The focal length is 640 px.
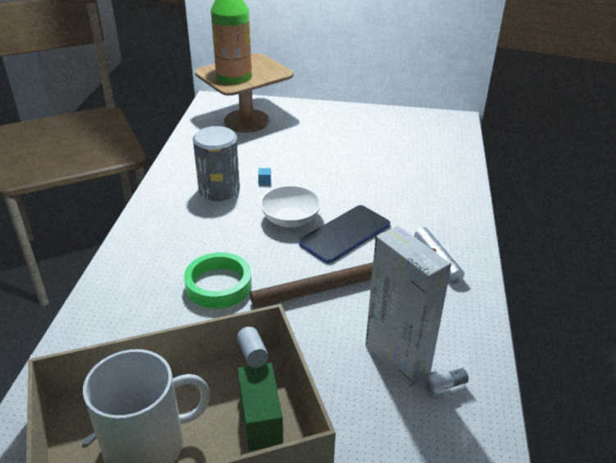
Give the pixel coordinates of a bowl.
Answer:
(290, 205)

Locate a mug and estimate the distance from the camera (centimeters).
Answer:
(145, 430), 65.0 centimeters

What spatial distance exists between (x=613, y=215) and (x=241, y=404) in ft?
7.356

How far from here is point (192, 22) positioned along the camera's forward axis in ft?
4.500

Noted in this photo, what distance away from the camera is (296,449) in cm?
65.5

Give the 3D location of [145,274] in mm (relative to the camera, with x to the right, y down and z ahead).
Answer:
(-244, 65, 965)

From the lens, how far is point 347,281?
93.4cm

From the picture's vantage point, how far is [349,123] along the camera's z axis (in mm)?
1350

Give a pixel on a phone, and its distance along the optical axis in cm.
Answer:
(344, 233), 103.7 cm

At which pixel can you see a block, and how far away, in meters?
(261,407), 0.710 meters

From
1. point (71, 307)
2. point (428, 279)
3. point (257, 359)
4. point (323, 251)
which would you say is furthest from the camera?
point (323, 251)

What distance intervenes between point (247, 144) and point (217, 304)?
0.462m

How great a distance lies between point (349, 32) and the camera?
1.336 meters

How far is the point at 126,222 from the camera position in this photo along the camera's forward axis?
1069 millimetres

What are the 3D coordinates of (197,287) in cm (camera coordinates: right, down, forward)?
(-15.6, 7.8, 90.9)

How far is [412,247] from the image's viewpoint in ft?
2.384

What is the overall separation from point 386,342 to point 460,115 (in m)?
0.734

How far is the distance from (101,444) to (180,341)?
0.512 feet

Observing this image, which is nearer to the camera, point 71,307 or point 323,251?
point 71,307

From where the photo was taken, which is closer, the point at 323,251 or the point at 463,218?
the point at 323,251

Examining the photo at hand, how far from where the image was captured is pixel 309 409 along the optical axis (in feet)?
2.435
